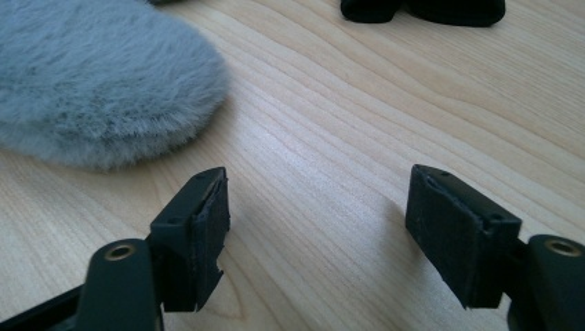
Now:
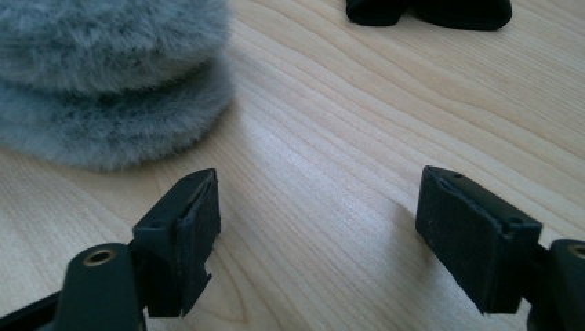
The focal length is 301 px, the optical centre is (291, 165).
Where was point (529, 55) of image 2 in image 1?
[522, 51]
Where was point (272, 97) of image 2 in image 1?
[267, 95]
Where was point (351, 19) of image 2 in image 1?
[345, 17]
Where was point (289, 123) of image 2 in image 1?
[284, 121]
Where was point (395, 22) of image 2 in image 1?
[389, 19]
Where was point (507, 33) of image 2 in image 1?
[500, 29]
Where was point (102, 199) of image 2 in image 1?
[100, 199]
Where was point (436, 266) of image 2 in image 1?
[428, 262]
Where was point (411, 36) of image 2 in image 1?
[406, 33]
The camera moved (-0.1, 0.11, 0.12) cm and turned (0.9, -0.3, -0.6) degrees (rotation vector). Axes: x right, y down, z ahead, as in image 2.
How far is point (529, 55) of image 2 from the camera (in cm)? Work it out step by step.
In image 1: (522, 51)
Lens distortion: small
Corrected for the turn = (522, 51) rotated by (-0.9, 0.3, 0.6) degrees = (524, 58)
Parallax in x = 524 - 529 = -5 px, too small to triangulate
Estimated depth ≈ 15.0 cm
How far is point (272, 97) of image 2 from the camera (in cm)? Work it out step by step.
In image 1: (267, 95)
Lens distortion: small
Corrected for the turn = (267, 95) rotated by (-0.9, 0.3, 0.6) degrees = (269, 100)
Parallax in x = 269 - 272 = -3 px, too small to triangulate
Estimated depth ≈ 13.6 cm
